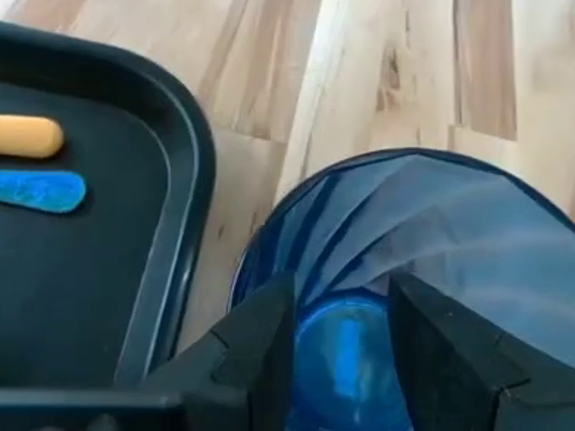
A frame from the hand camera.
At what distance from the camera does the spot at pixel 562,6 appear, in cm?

33.8 centimetres

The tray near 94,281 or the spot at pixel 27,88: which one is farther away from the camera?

the spot at pixel 27,88

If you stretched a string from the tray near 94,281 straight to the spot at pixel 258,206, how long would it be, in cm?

8.1 centimetres

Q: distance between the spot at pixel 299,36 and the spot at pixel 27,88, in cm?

15.2 centimetres

